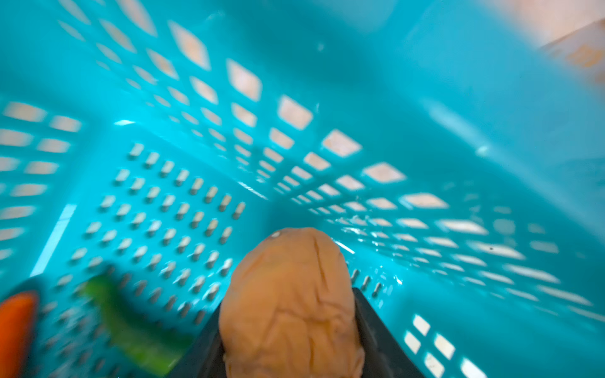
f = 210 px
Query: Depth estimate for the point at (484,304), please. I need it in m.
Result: 0.096 m.
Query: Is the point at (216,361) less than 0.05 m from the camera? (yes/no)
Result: No.
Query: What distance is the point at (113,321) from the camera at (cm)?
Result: 10.9 cm.
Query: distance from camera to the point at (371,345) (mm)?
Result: 66 mm.
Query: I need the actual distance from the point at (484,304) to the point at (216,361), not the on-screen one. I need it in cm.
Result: 11.4 cm.
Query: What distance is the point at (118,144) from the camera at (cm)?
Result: 11.5 cm.
